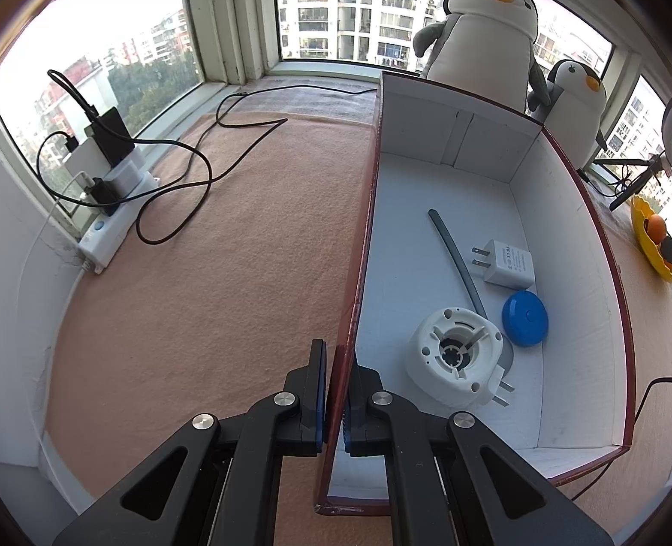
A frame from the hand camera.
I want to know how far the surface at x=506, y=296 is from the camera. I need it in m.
0.202 metres
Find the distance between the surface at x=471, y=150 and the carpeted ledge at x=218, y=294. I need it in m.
0.303 metres
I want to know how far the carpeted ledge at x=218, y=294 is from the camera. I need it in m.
0.197 metres
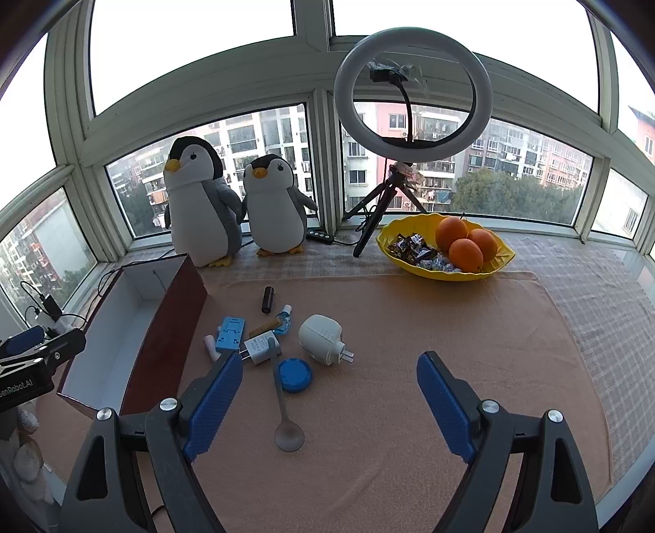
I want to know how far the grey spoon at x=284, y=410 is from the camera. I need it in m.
0.294 metres
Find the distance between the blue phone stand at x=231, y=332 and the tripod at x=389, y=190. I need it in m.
0.394 metres
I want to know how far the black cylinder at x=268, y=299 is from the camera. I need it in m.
0.434 metres
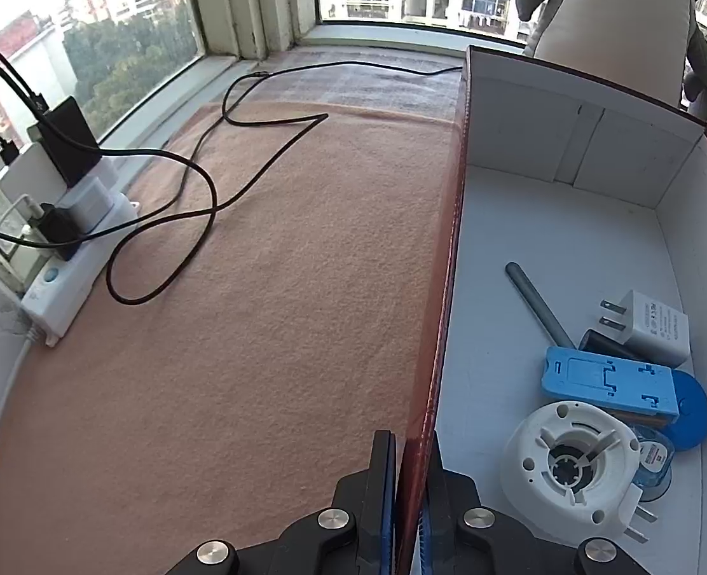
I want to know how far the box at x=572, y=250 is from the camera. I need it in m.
0.240 metres
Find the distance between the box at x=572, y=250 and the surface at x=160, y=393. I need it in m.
0.282 metres
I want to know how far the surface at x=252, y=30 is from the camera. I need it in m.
0.424 metres
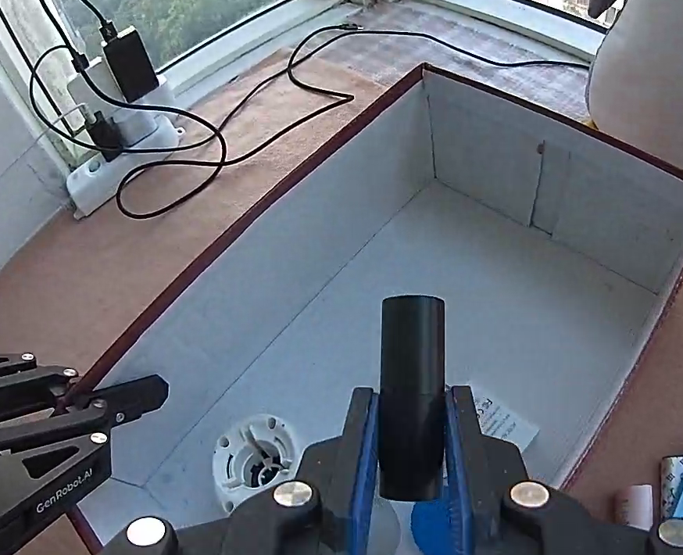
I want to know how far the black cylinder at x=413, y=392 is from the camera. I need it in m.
0.114 metres
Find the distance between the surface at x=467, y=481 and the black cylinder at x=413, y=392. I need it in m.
0.036 metres
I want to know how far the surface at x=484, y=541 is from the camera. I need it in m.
0.067 metres
